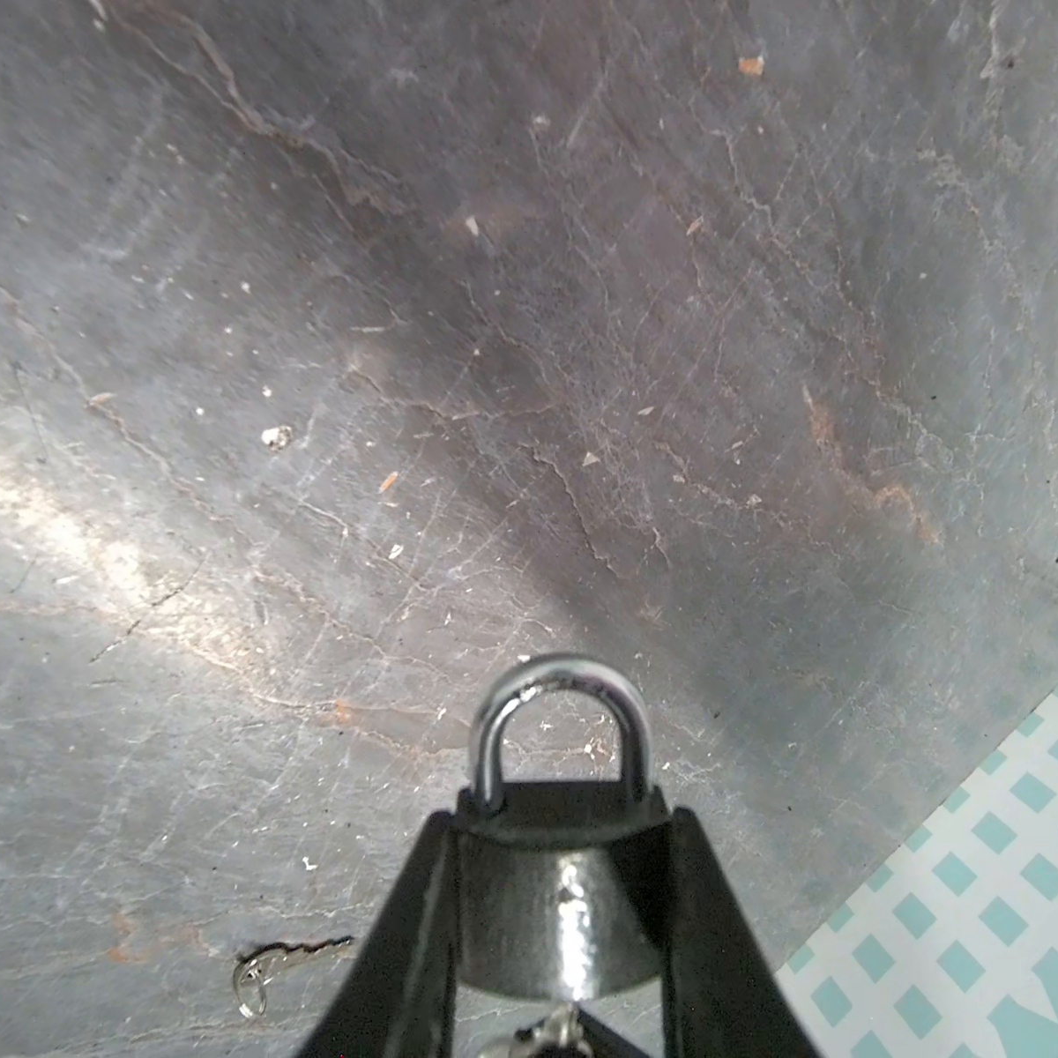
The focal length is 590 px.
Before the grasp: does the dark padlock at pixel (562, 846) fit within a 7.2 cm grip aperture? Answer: Yes.
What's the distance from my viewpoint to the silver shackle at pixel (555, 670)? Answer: Close to 8.4 cm.
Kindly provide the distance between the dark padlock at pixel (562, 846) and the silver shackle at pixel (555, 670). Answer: The distance is about 2.2 cm.
